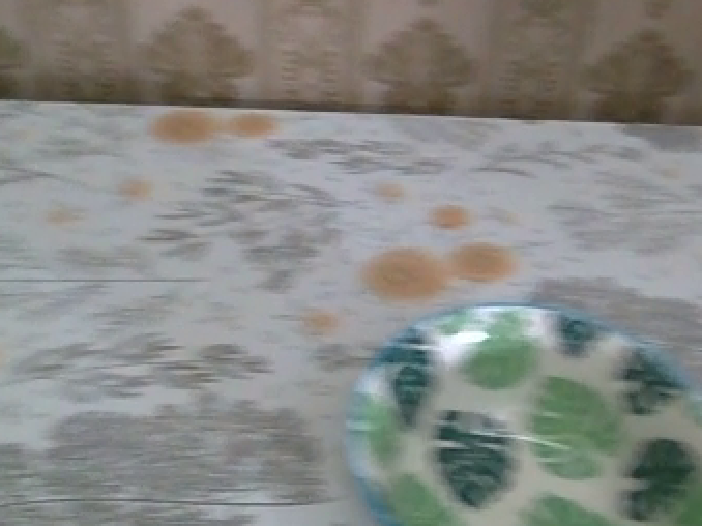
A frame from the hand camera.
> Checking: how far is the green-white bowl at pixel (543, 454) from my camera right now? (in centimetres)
about 30.5 cm
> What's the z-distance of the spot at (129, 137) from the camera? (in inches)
about 19.0 in
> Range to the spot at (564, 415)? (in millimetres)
about 307 mm
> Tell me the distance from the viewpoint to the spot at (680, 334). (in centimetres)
about 37.3 cm
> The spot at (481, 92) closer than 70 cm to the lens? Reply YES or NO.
YES
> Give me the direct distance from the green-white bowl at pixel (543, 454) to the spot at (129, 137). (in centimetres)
about 30.8 cm
